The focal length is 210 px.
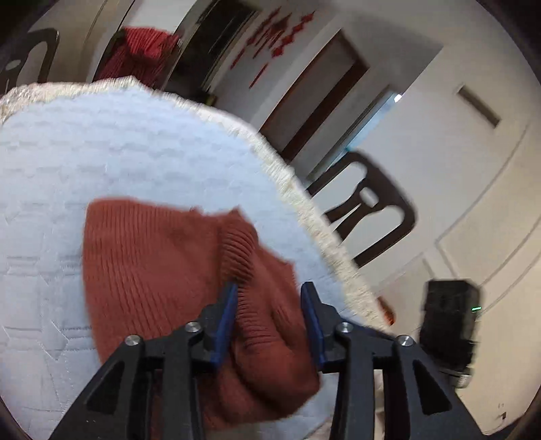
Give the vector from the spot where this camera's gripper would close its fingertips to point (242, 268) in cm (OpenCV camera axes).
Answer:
(-2.0, -0.6, 3.2)

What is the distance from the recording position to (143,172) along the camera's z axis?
8.82 inches

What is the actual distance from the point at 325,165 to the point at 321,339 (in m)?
3.08

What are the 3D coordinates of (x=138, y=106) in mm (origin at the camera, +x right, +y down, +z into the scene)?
(-266, -262, 311)

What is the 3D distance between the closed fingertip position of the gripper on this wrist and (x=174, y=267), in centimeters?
7.9

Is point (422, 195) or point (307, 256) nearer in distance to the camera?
point (307, 256)

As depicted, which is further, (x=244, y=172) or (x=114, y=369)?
(x=244, y=172)

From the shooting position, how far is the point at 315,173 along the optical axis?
9.744 ft

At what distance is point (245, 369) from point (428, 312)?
204 millimetres

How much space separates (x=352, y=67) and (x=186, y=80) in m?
2.73

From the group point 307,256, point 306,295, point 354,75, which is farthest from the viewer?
point 354,75

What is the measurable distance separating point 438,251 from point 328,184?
97.6 cm

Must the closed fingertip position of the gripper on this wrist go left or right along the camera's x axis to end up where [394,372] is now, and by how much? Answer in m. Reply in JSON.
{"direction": "right", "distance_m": 0.048}

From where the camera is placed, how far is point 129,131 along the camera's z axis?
0.25m

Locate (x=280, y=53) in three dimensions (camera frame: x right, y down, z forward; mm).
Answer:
(153, -2113, 1781)

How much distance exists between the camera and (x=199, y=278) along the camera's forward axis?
15.9 centimetres

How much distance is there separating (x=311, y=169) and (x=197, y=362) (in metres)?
3.16

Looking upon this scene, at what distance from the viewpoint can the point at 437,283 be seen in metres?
0.17

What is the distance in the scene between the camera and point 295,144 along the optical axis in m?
2.96

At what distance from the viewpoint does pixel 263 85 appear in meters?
2.00

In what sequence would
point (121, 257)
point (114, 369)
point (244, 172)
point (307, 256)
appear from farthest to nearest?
point (244, 172), point (307, 256), point (121, 257), point (114, 369)

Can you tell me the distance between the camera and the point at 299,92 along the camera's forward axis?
2.35m

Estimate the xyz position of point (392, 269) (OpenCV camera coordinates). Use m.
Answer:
(0.896, 0.260, 1.285)

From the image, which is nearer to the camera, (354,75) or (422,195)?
(422,195)

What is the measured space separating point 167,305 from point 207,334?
7.6 centimetres

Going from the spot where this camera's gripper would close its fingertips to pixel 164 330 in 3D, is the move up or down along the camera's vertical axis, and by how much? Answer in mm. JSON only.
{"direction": "down", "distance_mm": 30}

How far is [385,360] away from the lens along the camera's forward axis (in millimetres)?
62
